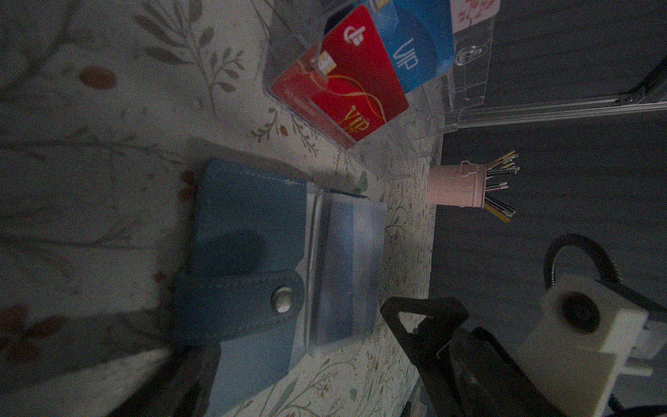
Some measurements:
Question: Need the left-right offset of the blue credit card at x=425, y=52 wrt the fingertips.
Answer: Right 0.057 metres.

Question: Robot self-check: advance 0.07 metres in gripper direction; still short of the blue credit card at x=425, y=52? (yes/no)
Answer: Yes.

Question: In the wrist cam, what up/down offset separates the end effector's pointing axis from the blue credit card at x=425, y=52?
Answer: Up 0.103 metres.

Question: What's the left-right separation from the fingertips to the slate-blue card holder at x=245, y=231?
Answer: Left 0.036 metres.

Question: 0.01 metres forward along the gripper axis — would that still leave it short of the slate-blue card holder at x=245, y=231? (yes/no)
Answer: Yes.

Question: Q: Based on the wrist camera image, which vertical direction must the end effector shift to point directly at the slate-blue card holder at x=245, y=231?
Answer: Up.

